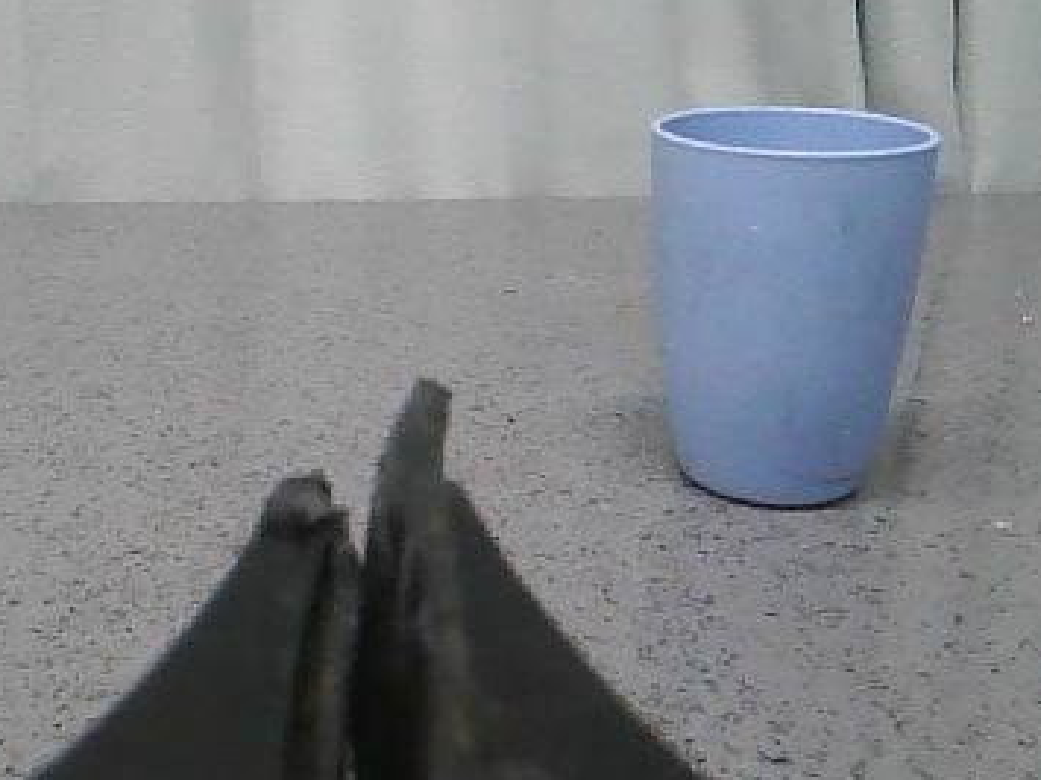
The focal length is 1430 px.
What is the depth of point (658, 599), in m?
0.362
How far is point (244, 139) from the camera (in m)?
0.797
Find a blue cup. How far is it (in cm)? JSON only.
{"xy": [790, 306], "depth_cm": 38.6}
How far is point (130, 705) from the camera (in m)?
0.079
